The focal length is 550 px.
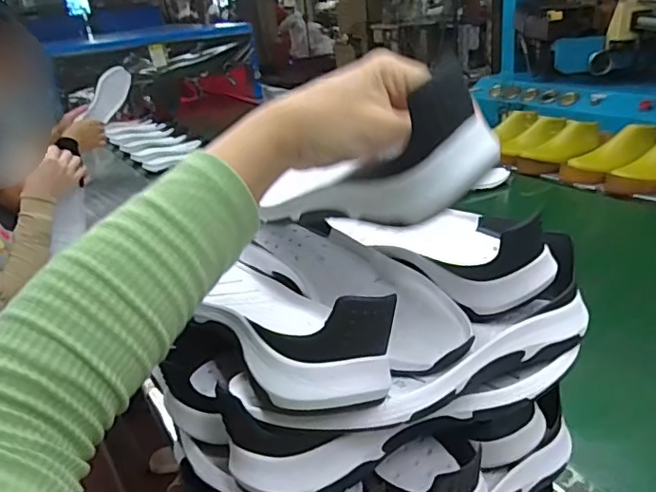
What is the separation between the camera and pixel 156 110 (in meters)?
2.60

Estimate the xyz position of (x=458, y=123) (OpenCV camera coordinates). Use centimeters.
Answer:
(6.5, -6.1, 27.5)

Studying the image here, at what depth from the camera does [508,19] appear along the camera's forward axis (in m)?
2.64

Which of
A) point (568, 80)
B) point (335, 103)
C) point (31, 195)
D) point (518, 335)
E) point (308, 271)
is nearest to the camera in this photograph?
point (335, 103)

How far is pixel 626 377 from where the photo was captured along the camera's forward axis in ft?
2.44

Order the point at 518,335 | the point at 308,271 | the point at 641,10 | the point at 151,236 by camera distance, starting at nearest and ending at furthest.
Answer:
1. the point at 151,236
2. the point at 518,335
3. the point at 308,271
4. the point at 641,10

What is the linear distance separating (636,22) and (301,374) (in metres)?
2.29

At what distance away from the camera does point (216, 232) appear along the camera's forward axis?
298 millimetres

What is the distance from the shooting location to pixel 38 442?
0.23m

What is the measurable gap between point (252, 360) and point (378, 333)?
7.5 cm

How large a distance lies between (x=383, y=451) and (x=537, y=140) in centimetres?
137.6

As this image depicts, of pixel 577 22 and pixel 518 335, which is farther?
pixel 577 22

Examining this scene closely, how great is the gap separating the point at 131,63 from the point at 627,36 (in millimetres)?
2068

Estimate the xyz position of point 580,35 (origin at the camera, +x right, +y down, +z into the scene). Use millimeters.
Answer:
(999, -831, 2171)

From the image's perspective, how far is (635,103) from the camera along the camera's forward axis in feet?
6.78

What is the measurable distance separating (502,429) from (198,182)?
271 mm

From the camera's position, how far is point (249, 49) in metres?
2.80

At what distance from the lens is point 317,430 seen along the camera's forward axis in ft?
1.02

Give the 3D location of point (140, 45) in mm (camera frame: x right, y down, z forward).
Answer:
(-871, -931, 2584)

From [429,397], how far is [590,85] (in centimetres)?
234.6

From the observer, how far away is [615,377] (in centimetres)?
74.3

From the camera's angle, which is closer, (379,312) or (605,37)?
(379,312)

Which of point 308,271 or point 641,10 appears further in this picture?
point 641,10
